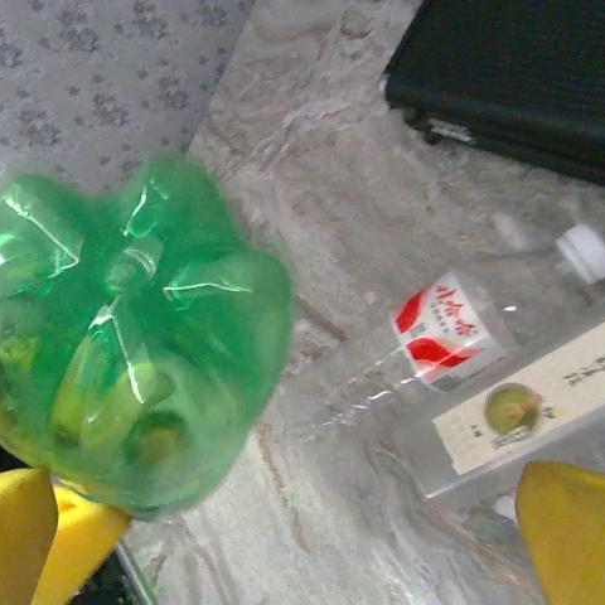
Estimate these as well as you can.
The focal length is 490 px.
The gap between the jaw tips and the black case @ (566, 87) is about 11 inches.
